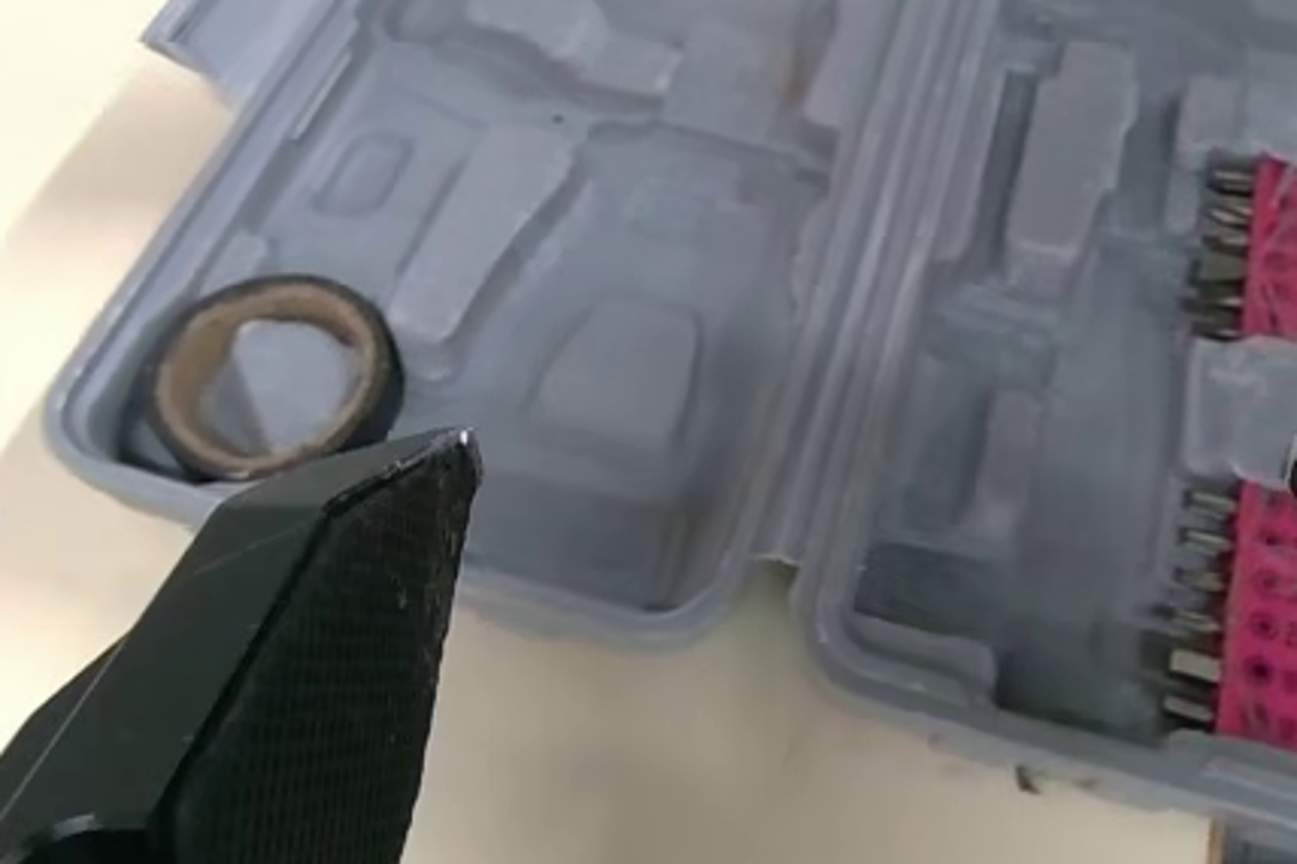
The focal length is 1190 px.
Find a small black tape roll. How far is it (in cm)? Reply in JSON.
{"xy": [180, 368], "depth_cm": 21.1}
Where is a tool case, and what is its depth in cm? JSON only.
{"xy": [759, 186], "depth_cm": 24.9}
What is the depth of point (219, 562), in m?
0.07
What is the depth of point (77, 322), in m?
0.23
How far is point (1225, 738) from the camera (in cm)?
18.5
